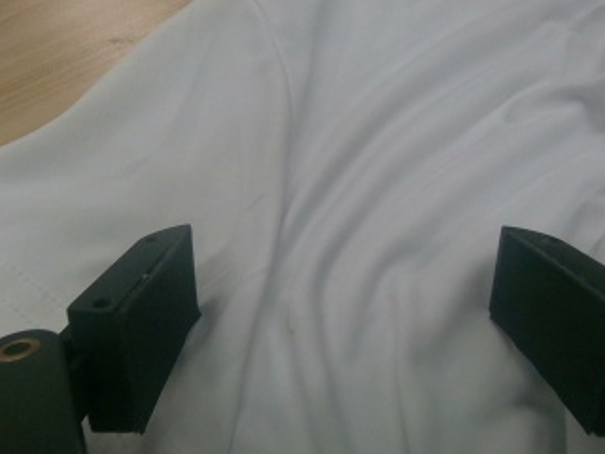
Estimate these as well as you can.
Q: How far is the surface at (218,248) from me, looking through this camera? Answer in inches. Round it. Don't use digits.
A: Four inches
Q: From the viewpoint of this shot, is the surface at (551,108) under 7 inches away? Reply YES or NO.
A: YES
Q: Which of the surface at (418,27) or the surface at (178,343) is the shorter distance from the camera?
A: The surface at (178,343)
Q: Which is further off, the surface at (428,407) or the surface at (55,199)?
A: The surface at (55,199)
Q: Depth to the surface at (473,150), please. Answer in inches. Round it. Don't use digits.
A: Five inches
